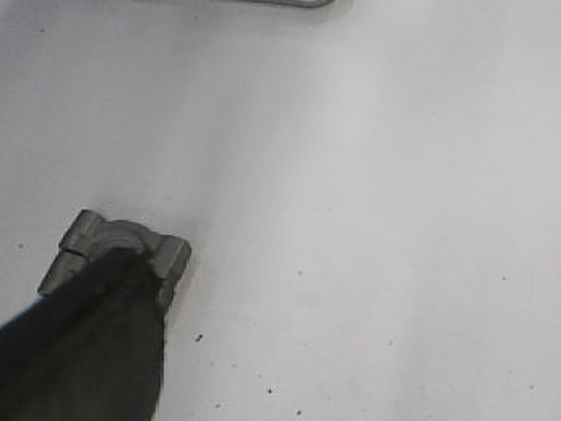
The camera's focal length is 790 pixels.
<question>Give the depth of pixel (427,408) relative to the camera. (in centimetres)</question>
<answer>30.2</answer>
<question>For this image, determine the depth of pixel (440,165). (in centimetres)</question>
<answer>34.7</answer>
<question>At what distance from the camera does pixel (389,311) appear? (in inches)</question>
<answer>12.6</answer>
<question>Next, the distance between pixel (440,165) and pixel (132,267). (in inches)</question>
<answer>10.2</answer>
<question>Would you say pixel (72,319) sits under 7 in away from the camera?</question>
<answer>yes</answer>
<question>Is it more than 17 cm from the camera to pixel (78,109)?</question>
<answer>yes</answer>
